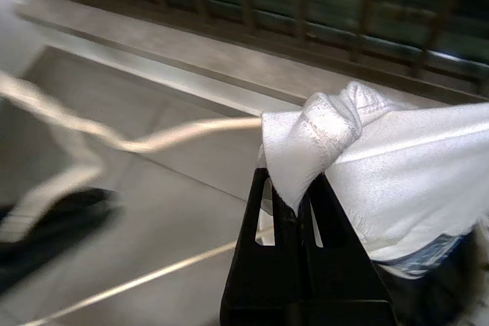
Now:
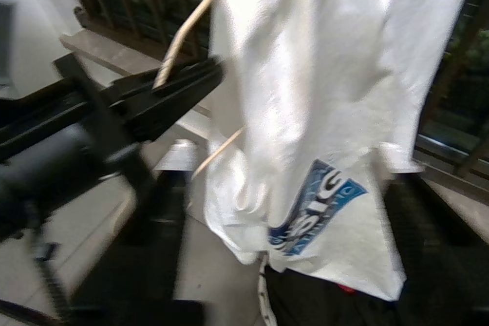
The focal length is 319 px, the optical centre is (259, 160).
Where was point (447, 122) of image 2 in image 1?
[463, 32]
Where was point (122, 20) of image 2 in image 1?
out of view
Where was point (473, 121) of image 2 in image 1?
out of view
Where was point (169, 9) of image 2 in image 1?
out of view
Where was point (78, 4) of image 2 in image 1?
out of view
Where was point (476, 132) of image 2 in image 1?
out of view
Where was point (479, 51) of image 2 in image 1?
out of view
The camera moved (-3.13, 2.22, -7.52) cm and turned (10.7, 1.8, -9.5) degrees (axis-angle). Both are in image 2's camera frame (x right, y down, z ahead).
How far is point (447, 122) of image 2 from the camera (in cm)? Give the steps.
Same point in image 1: (463, 32)
Lens distortion: small
Corrected for the turn = (463, 32) rotated by (-10.7, -1.8, 9.5) degrees = (453, 130)
Disparity in y = 130 - 122 = 8 px, too small to triangulate
Depth ~ 66.2 cm
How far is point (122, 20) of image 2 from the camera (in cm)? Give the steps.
Same point in image 1: out of view, so can't triangulate
Depth ~ 107.9 cm
